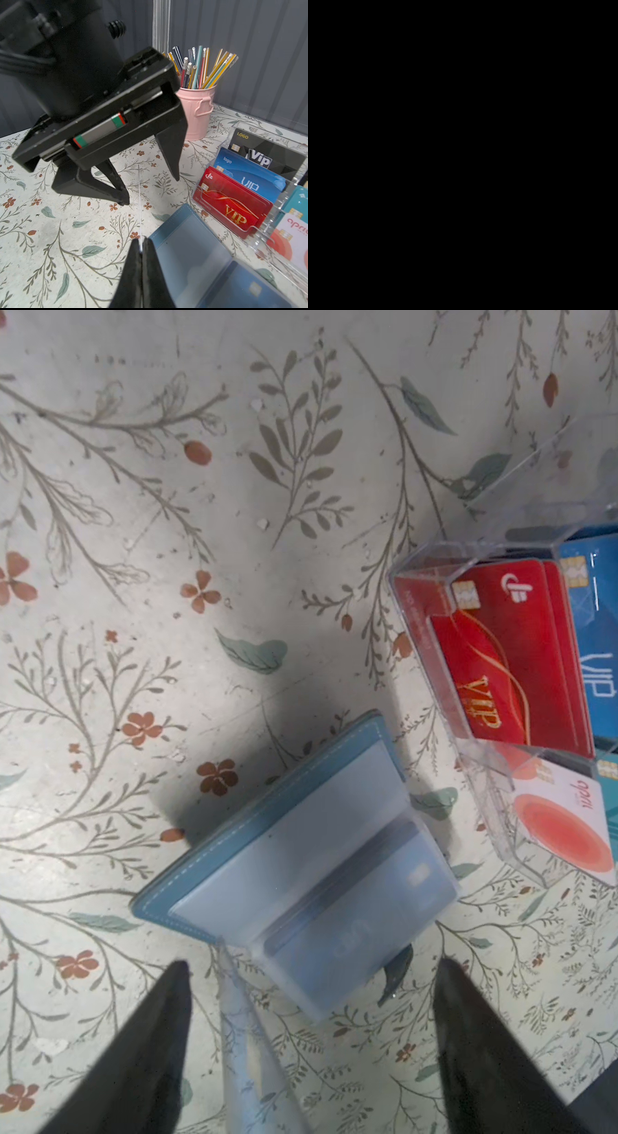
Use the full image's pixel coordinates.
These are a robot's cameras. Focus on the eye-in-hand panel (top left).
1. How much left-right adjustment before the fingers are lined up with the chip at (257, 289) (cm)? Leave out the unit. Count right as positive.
+11.3
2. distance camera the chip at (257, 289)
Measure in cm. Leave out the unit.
16.8
